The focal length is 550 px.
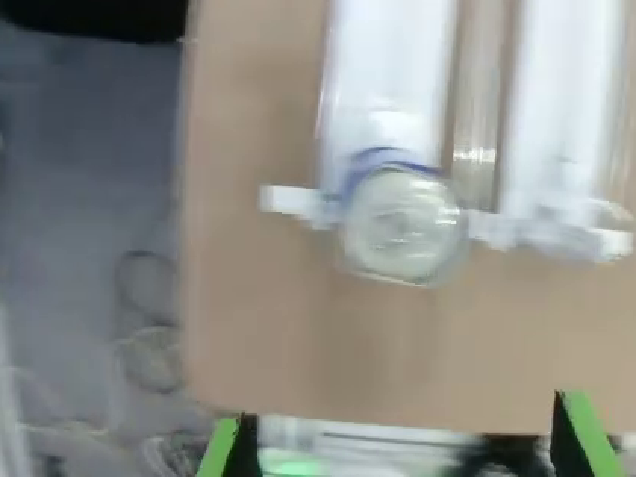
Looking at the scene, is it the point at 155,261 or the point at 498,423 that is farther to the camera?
the point at 155,261

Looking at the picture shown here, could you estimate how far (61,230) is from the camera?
52.20 inches

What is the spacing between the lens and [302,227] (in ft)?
1.190

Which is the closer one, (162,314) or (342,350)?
(342,350)

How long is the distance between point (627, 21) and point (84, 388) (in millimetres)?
1513

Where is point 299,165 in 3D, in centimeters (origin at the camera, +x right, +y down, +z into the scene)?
(-1.3, -4.7, 35.3)

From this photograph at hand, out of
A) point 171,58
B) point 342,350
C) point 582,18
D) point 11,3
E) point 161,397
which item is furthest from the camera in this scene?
point 161,397

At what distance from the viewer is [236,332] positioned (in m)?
0.383

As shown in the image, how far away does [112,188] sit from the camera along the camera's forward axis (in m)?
1.300

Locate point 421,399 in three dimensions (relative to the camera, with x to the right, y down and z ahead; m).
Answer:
(0.075, 0.119, 0.388)

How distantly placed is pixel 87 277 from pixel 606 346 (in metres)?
1.280

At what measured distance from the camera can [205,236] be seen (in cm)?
36.7

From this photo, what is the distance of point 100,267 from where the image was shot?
1.341 metres

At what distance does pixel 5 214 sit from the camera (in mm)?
1326

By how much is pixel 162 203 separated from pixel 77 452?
81.1 centimetres

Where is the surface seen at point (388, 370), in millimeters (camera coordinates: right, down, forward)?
(50, 95, 384)

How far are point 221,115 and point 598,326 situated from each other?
0.309 meters

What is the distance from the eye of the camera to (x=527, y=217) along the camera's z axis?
34.3 centimetres

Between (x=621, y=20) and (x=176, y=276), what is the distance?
3.910ft

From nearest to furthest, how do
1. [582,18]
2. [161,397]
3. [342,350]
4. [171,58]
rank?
[582,18]
[342,350]
[171,58]
[161,397]

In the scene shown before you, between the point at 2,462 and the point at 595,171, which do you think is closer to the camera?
the point at 595,171

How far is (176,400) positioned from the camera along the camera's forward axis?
4.606 feet

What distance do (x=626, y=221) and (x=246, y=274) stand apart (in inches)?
10.75
